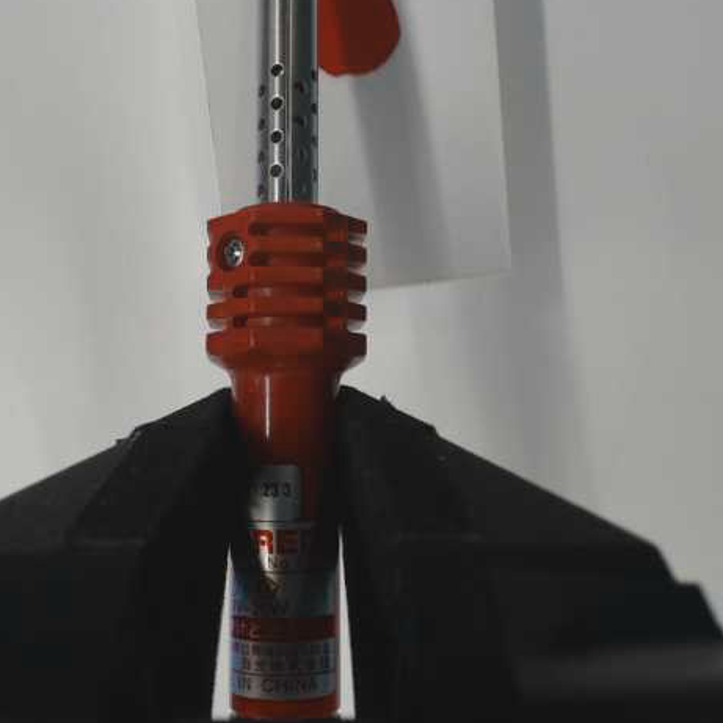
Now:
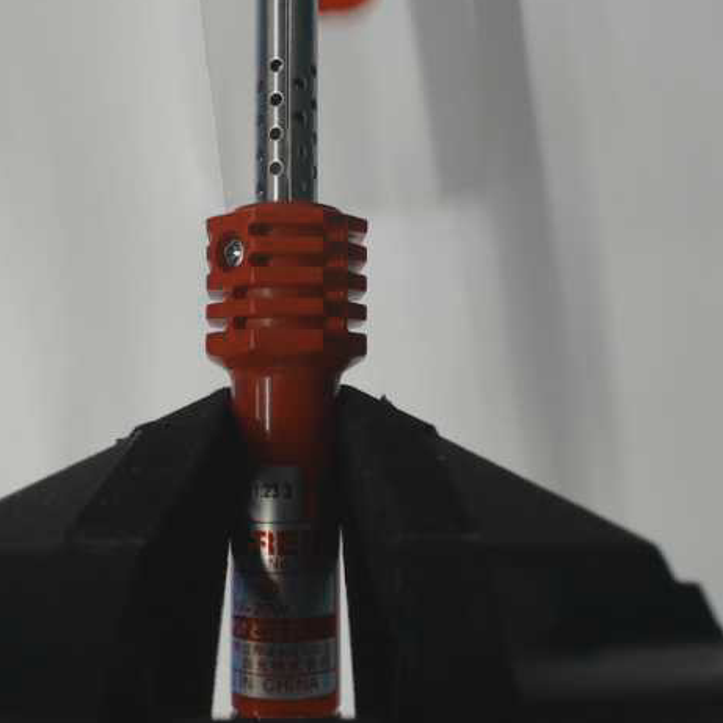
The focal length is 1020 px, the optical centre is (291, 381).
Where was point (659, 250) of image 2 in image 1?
[692, 323]
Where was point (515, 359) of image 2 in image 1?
[536, 437]
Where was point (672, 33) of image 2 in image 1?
[710, 93]
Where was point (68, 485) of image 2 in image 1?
on the gripper
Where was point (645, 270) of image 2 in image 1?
[677, 344]
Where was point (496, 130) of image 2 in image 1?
[519, 197]
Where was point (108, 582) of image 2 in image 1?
on the gripper
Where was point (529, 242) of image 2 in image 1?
[553, 314]
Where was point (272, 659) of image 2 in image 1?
moved
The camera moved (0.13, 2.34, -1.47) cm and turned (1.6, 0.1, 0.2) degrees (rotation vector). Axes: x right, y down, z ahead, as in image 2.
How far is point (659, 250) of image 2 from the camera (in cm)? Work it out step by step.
In image 1: (692, 323)
Lens distortion: small
Without the rotation = (692, 323) rotated by (-1.6, -0.1, -0.2) degrees = (689, 350)
Disparity in y = 350 - 250 = 100 px
Pixels from centre = 350 - 381 = -31 px
Depth = (focal length * move down - pixels from centre * move ahead) / disparity = (1020 * 2.34 - (-31) * (-1.47)) / 100 = (2386.8 - 45.57) / 100 = 2341.23 / 100 = 23.4 cm
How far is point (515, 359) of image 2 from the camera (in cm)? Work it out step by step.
In image 1: (536, 437)
Lens distortion: small
Without the rotation = (536, 437) rotated by (-1.6, -0.1, -0.2) degrees = (535, 465)
Disparity in y = 465 - 359 = 106 px
Pixels from centre = 465 - 381 = 84 px
Depth = (focal length * move down - pixels from centre * move ahead) / disparity = (1020 * 2.34 - 84 * (-1.47)) / 106 = (2386.8 - (-123.48)) / 106 = 2510.28 / 106 = 23.7 cm
